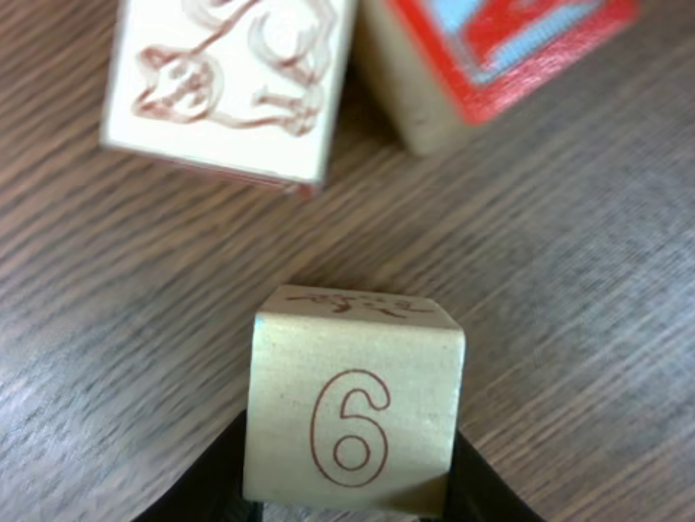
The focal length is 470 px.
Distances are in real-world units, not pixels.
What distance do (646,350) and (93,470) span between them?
0.122 meters

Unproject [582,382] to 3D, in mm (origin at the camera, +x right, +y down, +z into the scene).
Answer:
(52, 27, 104)

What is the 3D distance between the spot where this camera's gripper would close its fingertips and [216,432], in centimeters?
2.7

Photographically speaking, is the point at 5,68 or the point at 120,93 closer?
the point at 120,93

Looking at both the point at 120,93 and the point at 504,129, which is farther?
the point at 504,129

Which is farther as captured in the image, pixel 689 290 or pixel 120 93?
pixel 689 290

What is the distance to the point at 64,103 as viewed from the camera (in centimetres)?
9.0

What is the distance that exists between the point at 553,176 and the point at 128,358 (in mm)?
96

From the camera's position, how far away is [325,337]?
0.223ft

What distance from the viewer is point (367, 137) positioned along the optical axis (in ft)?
0.312

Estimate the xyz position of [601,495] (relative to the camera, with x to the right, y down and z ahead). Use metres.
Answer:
(0.058, 0.053, 0.106)

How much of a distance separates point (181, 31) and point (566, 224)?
0.082m

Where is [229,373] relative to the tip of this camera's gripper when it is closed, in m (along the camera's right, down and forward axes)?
(-0.023, -0.011, 0.002)

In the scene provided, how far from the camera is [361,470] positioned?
7.0cm

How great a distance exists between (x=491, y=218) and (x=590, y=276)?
0.026 meters

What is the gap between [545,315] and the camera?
102mm

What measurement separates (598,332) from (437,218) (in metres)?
0.044

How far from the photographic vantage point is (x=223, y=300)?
96mm

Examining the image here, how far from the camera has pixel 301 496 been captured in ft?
0.230

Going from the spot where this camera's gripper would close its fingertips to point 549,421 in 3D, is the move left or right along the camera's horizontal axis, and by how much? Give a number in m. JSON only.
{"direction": "right", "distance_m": 0.046}

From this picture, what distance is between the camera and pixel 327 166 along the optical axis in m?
0.095

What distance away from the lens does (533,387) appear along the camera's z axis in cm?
10.3

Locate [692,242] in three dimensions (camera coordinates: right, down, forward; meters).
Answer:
(0.076, -0.004, 0.103)
